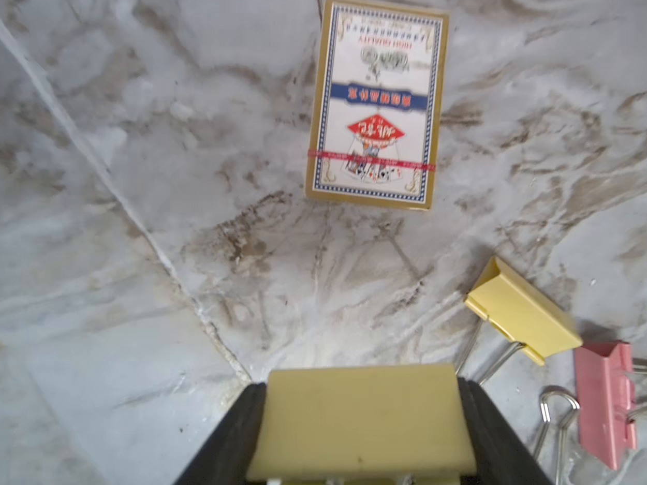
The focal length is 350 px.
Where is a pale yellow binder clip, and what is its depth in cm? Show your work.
Location: (504, 299)
Edge pixels: (497, 258), (528, 356)
Size in pixels = sqrt((528 - 497)^2 + (356 - 258)^2) = 103 px
Real size: about 5.0 cm
Depth = focal length * real size / size in pixels = 350 * 5.0 / 103 = 17.0 cm
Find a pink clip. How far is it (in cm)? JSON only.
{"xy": [604, 388], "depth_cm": 16.8}
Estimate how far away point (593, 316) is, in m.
0.182
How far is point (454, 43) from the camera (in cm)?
17.9
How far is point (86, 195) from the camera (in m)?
0.166
